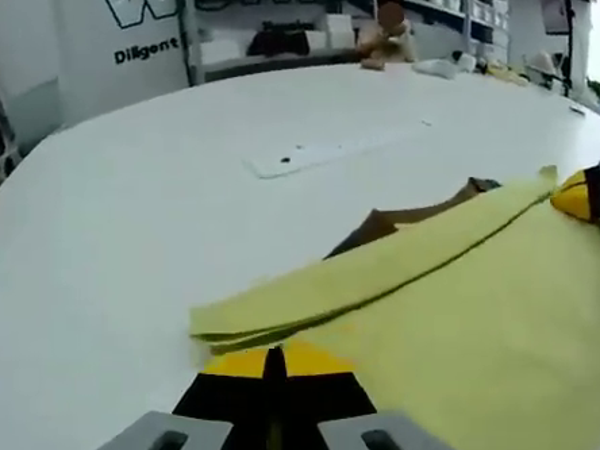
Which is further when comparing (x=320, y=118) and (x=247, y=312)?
(x=320, y=118)

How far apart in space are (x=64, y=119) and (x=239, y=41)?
1.279 metres

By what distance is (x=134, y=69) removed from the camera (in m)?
1.730

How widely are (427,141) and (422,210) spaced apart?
6.22 inches

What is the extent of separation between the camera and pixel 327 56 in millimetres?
2046

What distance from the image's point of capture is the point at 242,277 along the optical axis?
161 millimetres

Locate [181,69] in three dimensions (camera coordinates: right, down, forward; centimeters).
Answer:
(-93.4, -126.3, 193.4)

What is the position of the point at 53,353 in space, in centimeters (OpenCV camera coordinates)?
(-14.3, 7.8, 10.9)

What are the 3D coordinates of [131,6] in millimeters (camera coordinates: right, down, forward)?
(-1243, -1688, 1425)

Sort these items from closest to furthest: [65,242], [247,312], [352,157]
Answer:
1. [247,312]
2. [65,242]
3. [352,157]

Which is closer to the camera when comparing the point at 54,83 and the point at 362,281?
the point at 362,281

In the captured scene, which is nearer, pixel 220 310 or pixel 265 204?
pixel 220 310

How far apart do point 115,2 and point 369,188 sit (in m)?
2.454

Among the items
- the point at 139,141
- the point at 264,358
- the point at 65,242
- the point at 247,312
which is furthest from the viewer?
the point at 139,141

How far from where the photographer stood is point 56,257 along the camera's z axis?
0.174m

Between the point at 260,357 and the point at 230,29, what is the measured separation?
253.2 cm

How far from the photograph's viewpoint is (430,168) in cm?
25.8

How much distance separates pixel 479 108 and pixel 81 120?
2474mm

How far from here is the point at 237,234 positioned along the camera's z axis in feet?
0.628

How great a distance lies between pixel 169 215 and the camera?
21.3 cm

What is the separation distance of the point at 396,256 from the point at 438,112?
0.373 m

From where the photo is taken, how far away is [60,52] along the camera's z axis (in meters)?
1.180

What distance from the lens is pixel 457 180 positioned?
23.8 centimetres
